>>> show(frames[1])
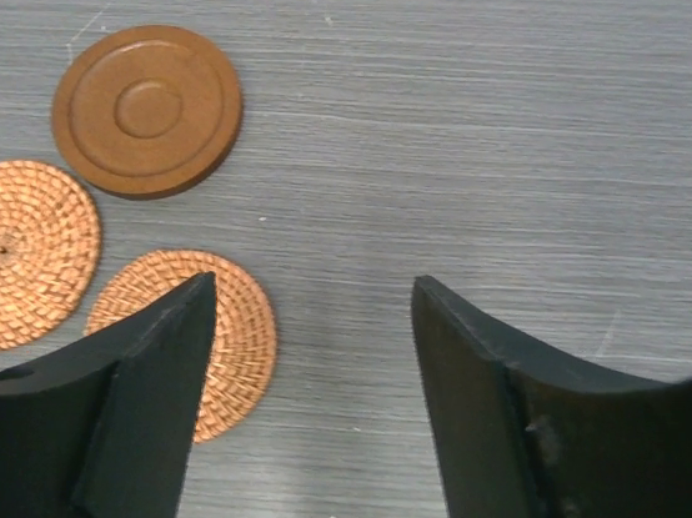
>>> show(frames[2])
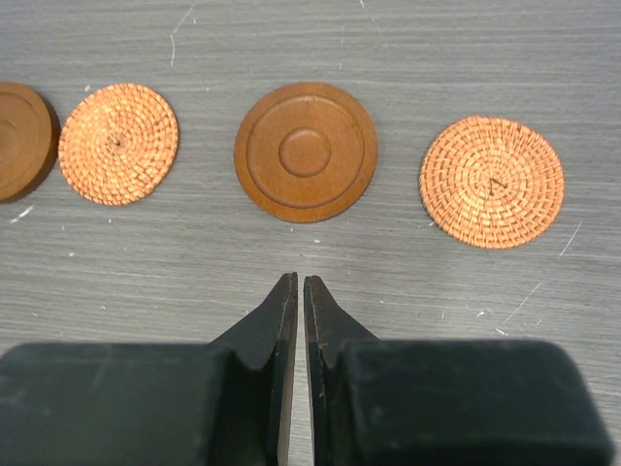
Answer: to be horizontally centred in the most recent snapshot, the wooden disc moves right.
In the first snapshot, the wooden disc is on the left.
